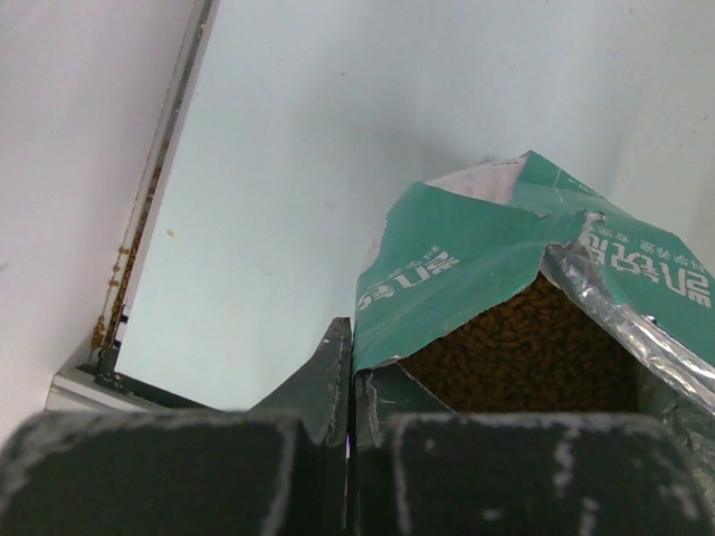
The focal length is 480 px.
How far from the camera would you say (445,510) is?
0.030 m

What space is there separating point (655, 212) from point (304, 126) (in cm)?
34.8

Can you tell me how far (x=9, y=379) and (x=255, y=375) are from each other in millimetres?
229

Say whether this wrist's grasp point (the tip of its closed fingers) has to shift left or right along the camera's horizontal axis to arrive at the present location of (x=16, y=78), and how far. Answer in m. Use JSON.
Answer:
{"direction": "left", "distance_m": 0.250}

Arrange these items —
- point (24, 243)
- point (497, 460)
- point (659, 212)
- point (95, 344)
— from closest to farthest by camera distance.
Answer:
point (497, 460), point (24, 243), point (659, 212), point (95, 344)

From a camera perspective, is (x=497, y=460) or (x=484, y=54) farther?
(x=484, y=54)

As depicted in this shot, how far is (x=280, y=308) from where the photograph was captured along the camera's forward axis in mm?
492

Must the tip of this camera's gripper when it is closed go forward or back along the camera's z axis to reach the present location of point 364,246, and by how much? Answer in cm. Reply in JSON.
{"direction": "forward", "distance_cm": 33.2}

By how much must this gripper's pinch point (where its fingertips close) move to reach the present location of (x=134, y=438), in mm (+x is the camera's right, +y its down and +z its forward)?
(-15, -7, -116)

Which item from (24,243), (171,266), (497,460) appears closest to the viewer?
(497,460)

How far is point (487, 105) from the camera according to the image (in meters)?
0.462

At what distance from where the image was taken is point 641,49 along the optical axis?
0.444m

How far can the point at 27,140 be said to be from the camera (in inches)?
14.98

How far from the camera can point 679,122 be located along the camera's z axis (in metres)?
0.443

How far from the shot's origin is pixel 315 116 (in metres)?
0.481

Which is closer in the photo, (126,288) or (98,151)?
(98,151)

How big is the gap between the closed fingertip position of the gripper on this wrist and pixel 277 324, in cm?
35.6

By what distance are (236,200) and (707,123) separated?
1.502ft

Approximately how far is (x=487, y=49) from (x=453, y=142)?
0.308 feet

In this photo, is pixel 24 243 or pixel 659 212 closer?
pixel 24 243

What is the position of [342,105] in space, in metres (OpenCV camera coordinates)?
(-0.015, -0.161, 0.477)

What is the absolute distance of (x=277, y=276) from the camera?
49.1 centimetres

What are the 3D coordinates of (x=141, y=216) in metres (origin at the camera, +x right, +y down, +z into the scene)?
(-0.237, -0.057, 0.527)

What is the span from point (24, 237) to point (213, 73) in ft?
0.773

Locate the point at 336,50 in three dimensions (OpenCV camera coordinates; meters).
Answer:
(-0.020, -0.216, 0.476)

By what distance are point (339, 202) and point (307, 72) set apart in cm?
13.4

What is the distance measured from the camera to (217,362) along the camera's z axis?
502mm
